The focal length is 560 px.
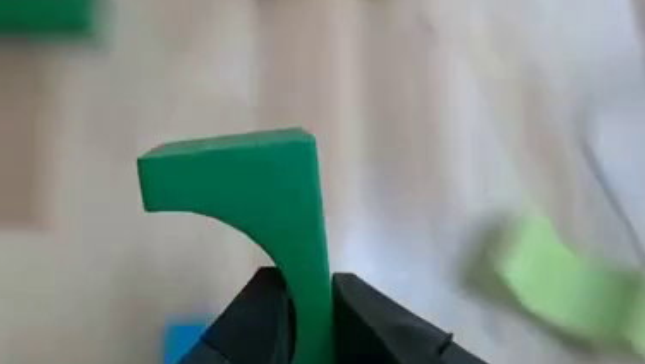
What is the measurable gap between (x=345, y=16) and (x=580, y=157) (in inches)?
4.69

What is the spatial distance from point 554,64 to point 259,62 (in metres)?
0.132

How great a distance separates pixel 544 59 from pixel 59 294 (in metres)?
0.233

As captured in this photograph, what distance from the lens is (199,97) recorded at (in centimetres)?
24.0

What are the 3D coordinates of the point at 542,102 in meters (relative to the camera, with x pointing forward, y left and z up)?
(0.257, -0.095, 0.035)

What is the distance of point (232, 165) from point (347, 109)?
16.0 cm

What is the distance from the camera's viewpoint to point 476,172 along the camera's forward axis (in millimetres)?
245

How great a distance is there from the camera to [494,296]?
231 mm

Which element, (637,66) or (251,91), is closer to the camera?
(251,91)

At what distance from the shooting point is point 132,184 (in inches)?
8.88

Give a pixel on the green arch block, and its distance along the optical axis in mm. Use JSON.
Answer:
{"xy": [265, 213], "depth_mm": 92}

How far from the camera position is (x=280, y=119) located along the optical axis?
0.241 m

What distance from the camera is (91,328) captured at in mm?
208

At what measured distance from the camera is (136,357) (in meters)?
0.208

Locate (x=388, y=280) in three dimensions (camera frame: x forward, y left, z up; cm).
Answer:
(22.8, -2.6, -4.0)

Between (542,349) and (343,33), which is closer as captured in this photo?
(542,349)

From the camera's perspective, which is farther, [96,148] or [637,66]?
[637,66]

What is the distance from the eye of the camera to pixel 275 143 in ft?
0.297
